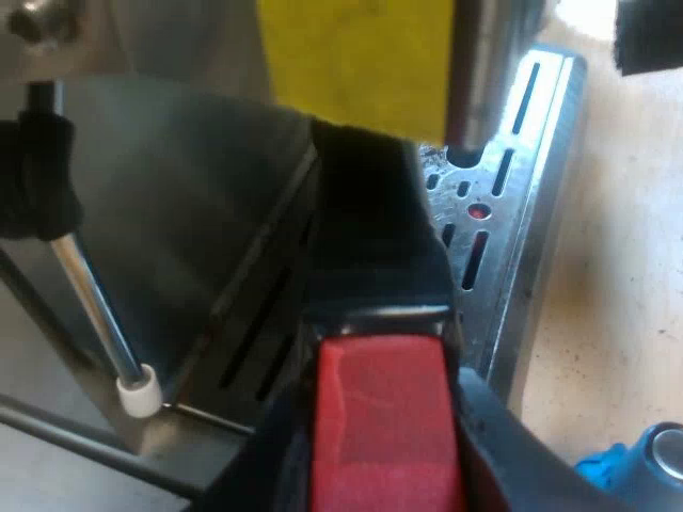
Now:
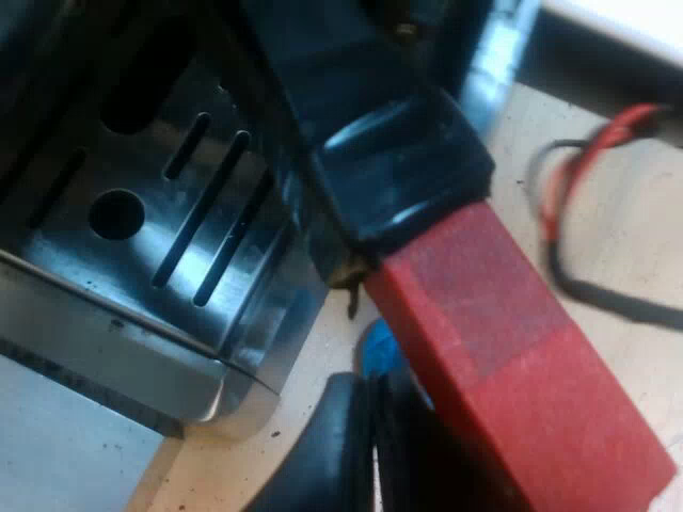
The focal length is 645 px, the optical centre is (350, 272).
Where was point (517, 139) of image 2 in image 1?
[657, 298]
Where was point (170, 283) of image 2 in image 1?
hidden
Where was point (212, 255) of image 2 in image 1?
hidden
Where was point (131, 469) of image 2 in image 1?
out of view
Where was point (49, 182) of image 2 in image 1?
[284, 363]
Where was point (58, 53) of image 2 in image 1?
[277, 267]
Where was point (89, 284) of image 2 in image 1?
hidden
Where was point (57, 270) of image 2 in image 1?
hidden
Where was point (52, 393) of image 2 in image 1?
out of view
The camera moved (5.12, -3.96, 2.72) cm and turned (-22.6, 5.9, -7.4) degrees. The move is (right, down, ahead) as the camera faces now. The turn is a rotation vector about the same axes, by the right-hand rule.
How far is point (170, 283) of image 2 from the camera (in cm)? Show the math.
In image 1: hidden, so can't triangulate
Estimated depth ≈ 21.6 cm
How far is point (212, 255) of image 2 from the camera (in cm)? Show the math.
In image 1: hidden, so can't triangulate
Estimated depth ≈ 22.1 cm
